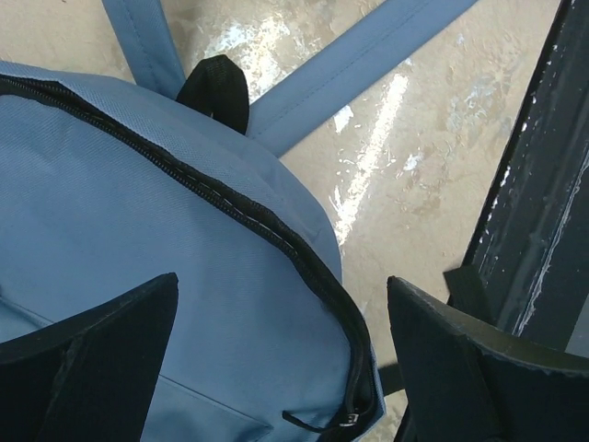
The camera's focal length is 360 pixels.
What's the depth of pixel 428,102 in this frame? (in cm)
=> 29.2cm.
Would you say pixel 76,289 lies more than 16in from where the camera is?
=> No.
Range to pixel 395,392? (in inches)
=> 11.9in.
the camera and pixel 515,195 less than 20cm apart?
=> No.
